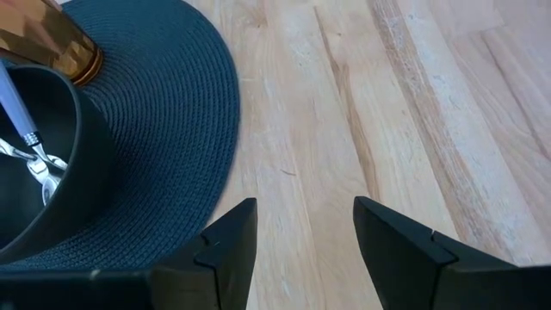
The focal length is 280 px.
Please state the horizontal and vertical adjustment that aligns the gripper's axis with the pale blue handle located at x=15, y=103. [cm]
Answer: Left: 20.5 centimeters; up: 2.3 centimeters
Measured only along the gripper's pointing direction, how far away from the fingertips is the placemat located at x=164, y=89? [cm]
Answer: 17.5 centimeters
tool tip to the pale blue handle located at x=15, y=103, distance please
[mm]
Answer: 234 millimeters
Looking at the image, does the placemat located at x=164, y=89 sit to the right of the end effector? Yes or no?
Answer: No
